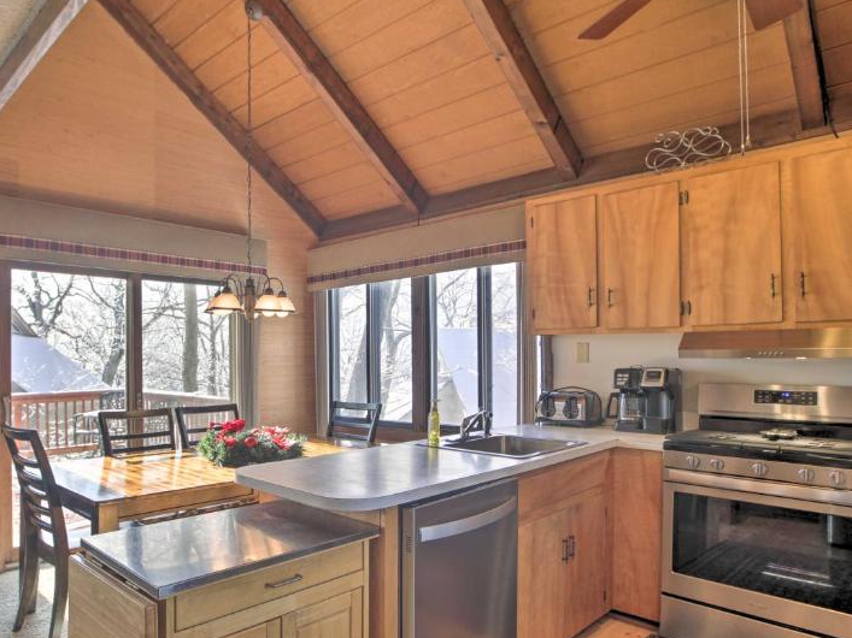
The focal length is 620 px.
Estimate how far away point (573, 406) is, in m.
3.490
